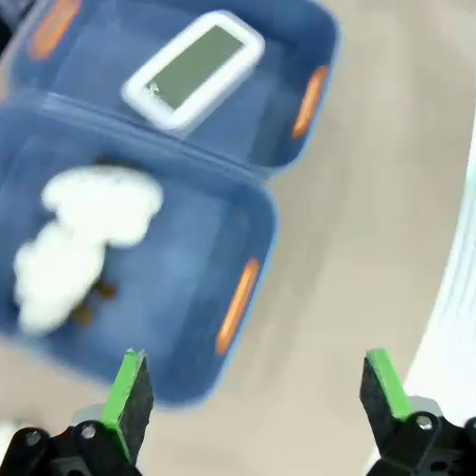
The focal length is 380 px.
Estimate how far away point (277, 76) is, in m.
0.39
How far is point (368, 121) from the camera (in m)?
0.42
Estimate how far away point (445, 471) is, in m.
0.09
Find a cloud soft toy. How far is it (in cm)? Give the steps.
Pixel: (107, 205)
Opposite edges: (97, 243), (105, 165)
Size in pixels = √((105 - 97)² + (243 - 165)²) = 78 px
Real size ≈ 7.0 cm
Distance from the camera = focal length · real size / size in pixels = 380 · 7.0 / 78 = 34.1 cm
